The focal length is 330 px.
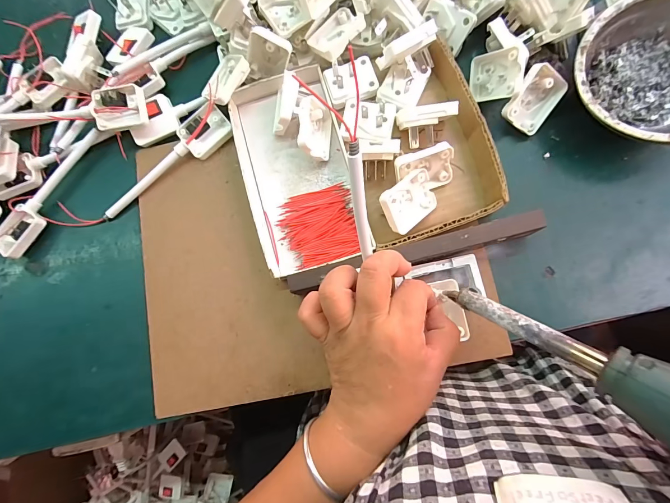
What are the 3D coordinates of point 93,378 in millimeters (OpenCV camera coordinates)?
(-225, 118, 308)

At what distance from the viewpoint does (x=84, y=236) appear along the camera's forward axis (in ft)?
1.090

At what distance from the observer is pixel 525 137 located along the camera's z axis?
30.6 centimetres

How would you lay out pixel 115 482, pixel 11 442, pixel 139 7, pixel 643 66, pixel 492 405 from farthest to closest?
pixel 115 482, pixel 139 7, pixel 11 442, pixel 643 66, pixel 492 405

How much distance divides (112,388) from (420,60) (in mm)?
415

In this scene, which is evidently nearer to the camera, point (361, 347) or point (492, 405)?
point (361, 347)

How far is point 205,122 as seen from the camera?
322mm

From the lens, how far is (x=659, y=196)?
28.7 centimetres

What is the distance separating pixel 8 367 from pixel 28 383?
0.029 metres

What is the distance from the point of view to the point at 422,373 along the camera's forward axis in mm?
219

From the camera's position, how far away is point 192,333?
306 millimetres

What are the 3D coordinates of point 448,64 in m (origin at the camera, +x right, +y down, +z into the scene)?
(0.101, -0.166, 0.294)

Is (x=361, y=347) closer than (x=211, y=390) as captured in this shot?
Yes

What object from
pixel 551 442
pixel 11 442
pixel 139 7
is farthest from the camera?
pixel 139 7

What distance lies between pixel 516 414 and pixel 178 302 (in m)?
0.295

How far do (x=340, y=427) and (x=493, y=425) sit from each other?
0.101m

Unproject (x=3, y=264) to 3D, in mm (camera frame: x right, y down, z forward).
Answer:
(-337, 13, 336)

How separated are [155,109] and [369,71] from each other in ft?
0.694

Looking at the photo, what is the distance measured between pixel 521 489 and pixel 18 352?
16.78 inches

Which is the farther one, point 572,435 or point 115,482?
point 115,482

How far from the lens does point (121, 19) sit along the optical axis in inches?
13.83

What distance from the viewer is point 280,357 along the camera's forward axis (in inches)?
11.55

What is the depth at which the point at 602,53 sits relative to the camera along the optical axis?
29.0 cm
